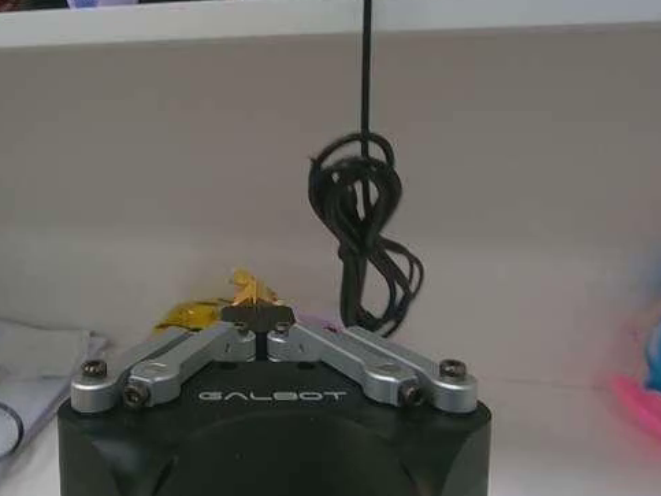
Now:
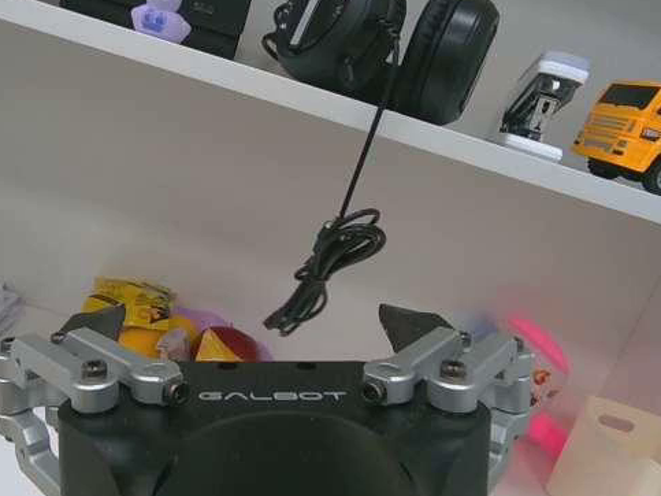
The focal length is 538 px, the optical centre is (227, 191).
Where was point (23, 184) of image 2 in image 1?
[79, 223]
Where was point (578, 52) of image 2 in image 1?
out of view
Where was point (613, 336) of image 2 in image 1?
out of view
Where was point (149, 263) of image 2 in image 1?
[227, 276]
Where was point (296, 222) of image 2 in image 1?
hidden
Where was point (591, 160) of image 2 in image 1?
out of view
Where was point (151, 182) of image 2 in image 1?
[201, 186]
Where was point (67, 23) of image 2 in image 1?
out of view
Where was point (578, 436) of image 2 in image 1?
out of view
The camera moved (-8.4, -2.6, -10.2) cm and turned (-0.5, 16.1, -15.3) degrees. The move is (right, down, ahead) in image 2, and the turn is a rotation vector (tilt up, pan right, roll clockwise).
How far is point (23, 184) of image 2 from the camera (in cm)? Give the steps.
Same point in image 1: (79, 223)
Lens distortion: small
Corrected for the turn = (79, 223) rotated by (0.5, -16.1, 15.3) degrees = (-104, 155)
Parallax in x = -104 - 23 = -127 px
Pixels from centre = -104 - 227 = -331 px
Depth = (focal length * move right - pixels from centre * move ahead) / parallax = (538 * (-8.4) - (-331) * (-10.2)) / (-127) = (-4519.2 - 3376.2) / (-127) = -7895.4 / (-127) = 62.2 cm
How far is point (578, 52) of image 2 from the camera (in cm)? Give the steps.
Same point in image 1: out of view, so can't triangulate
Estimated depth ~ 57.7 cm
